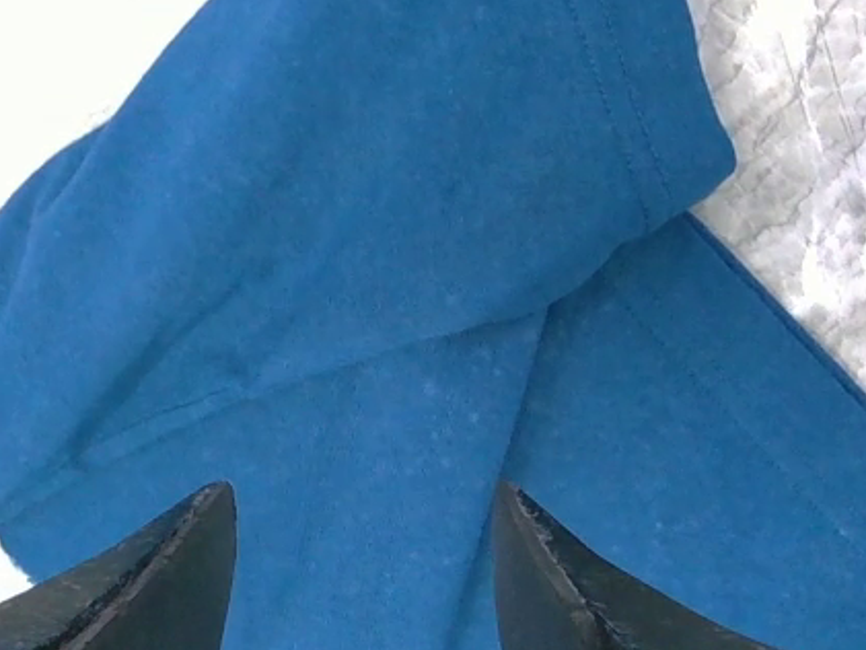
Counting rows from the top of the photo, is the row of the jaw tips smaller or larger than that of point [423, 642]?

Smaller

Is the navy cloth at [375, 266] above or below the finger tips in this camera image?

Above

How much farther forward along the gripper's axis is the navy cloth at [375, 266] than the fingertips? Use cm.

Roughly 8.8 centimetres

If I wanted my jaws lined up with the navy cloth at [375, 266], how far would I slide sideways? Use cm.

Right: 0.1 centimetres

